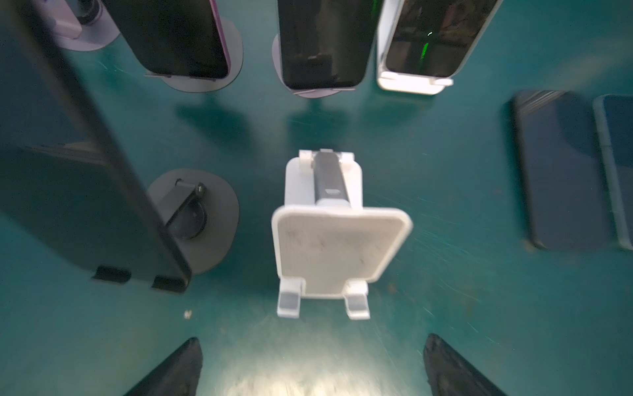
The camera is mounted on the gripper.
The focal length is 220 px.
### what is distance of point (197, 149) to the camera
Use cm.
19.7

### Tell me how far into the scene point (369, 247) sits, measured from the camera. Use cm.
11.5

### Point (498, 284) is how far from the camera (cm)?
18.9

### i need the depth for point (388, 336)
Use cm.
17.8

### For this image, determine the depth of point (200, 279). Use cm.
17.8

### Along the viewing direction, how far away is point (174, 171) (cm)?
19.2

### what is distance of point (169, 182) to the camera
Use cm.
19.0

